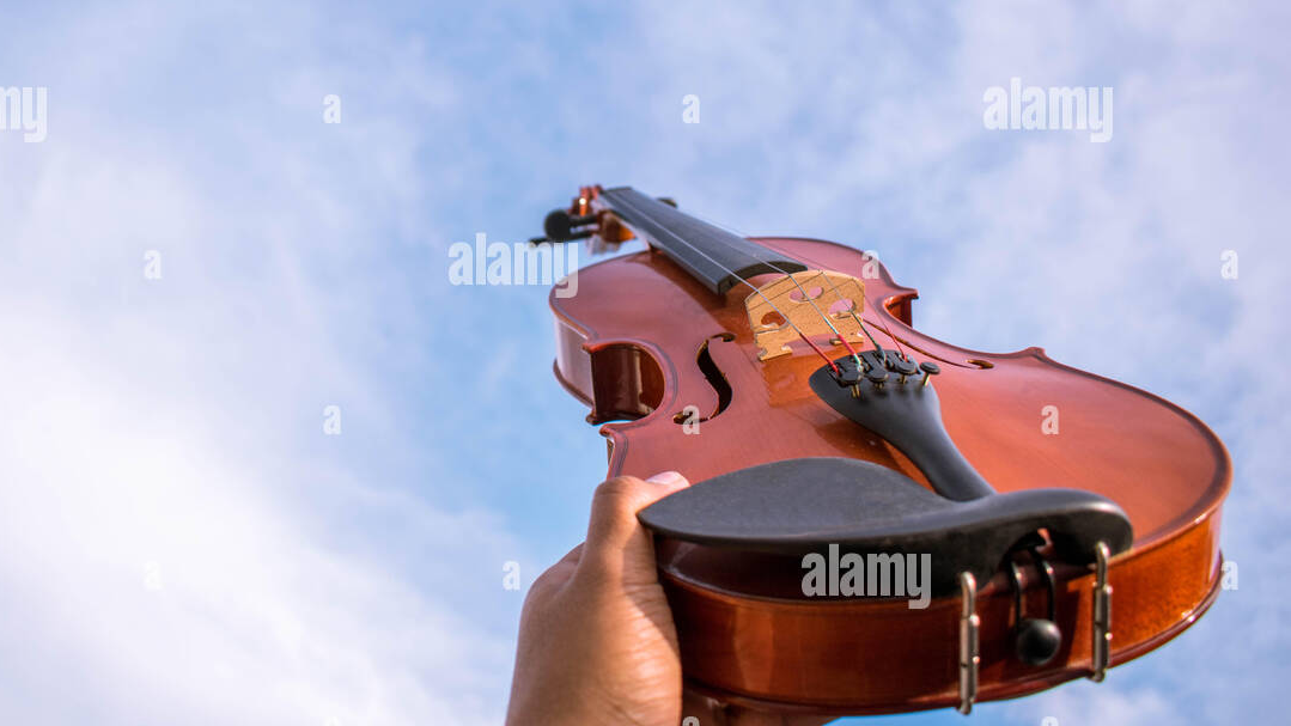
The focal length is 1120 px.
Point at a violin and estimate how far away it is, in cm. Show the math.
Pixel: (875, 473)
Endpoints: (550, 304), (1180, 628)
Apparent size = sqrt((1180 - 550)**2 + (628 - 304)**2) = 708 px
Actual size ~ 25.0 cm
Distance from the camera = focal length * actual size / apparent size = 1120 * 25.0 / 708 = 39.5 cm
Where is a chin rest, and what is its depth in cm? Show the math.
Pixel: (882, 517)
Endpoints: (649, 508), (1130, 531)
Apparent size = sqrt((1130 - 649)**2 + (531 - 508)**2) = 482 px
Actual size ~ 15.1 cm
Distance from the camera = focal length * actual size / apparent size = 1120 * 15.1 / 482 = 35.1 cm
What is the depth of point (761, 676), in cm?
36.9
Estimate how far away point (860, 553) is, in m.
0.34
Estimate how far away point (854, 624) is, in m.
0.35
